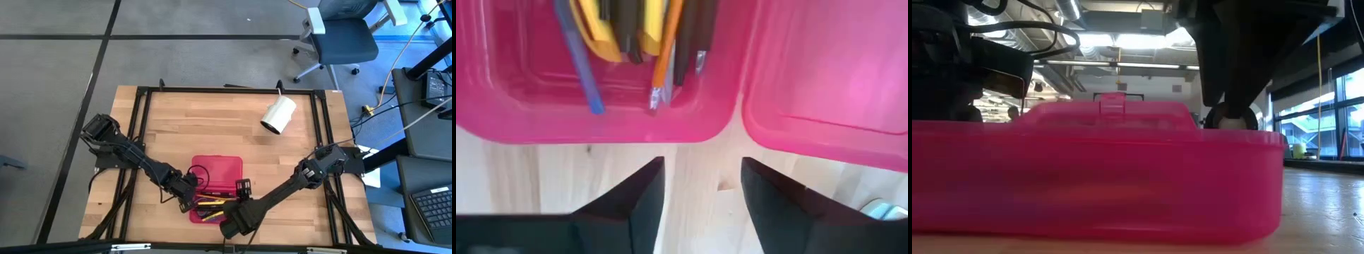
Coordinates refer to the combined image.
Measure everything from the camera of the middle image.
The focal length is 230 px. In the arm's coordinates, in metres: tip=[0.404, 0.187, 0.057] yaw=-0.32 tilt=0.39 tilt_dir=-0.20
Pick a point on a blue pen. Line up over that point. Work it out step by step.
Blue pen: pixel (579, 60)
Where the gripper would land: (666, 129)
Offset right in the picture ≈ -0.049 m
Offset up in the picture ≈ 0.047 m
Picture right, in the arm's axes = (cos(yaw), sin(yaw)) = (cos(-0.32), sin(-0.32)) = (0.949, -0.315)
Picture up, in the arm's axes = (-sin(yaw), cos(yaw)) = (0.315, 0.949)
Move = offset right * picture right + offset up * picture up = -0.049 * (0.949, -0.315) + 0.047 * (0.315, 0.949) = (-0.032, 0.060) m
Target = tip + move = (0.404, 0.187) + (-0.032, 0.060) = (0.372, 0.247) m
Length of the move = sqrt((-0.032)^2 + 0.060^2) = 0.068 m
Already lined up (within 0.02 m)? 0.068 >= 0.02, so no
